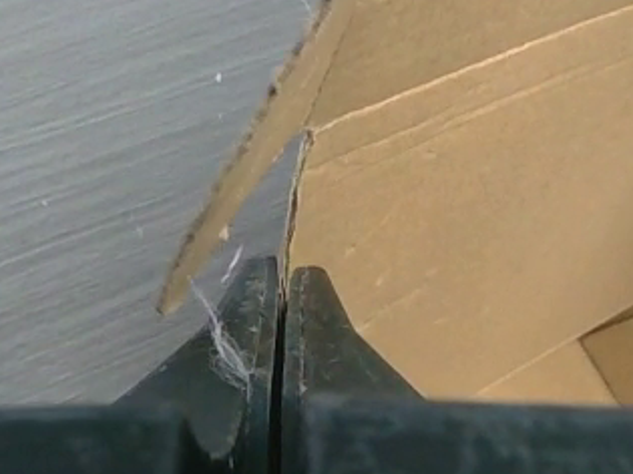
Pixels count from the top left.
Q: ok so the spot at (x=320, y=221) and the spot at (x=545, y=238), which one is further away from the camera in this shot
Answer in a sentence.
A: The spot at (x=545, y=238) sits farther back.
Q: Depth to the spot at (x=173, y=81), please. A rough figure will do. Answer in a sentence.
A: Its depth is about 0.48 m.
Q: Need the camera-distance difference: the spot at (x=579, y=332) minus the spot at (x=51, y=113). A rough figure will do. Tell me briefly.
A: About -0.10 m.
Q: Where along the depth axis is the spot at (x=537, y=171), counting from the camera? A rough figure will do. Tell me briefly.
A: 0.23 m.
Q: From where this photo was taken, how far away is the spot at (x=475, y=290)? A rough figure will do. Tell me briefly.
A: About 0.25 m.
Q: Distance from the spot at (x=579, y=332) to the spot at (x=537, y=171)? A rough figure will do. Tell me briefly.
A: 0.16 m or so.
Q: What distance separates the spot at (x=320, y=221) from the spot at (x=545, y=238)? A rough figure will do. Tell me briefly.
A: About 0.12 m.
